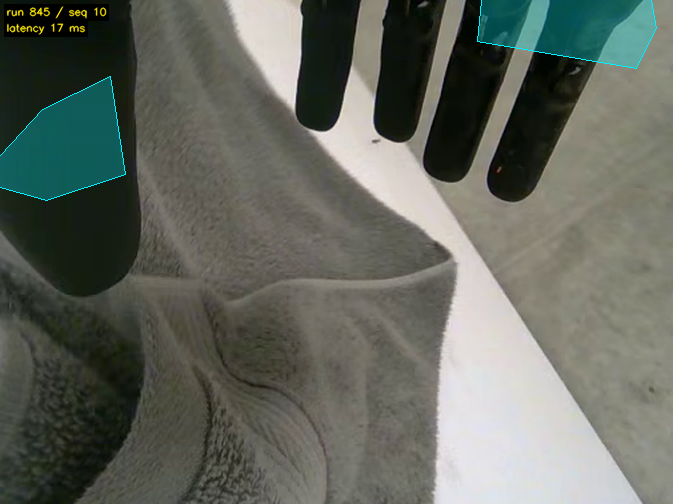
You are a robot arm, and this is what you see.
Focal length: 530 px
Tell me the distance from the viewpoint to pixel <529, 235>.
approx. 26.9 inches
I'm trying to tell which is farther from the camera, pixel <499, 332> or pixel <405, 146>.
pixel <405, 146>
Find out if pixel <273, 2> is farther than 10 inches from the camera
yes
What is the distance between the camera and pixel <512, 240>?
approx. 27.5 inches
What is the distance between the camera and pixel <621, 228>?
approx. 24.3 inches
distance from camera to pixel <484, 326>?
approx. 23.1 inches
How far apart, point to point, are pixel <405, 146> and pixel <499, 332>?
approx. 13.1 inches
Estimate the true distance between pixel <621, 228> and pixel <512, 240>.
approx. 5.1 inches
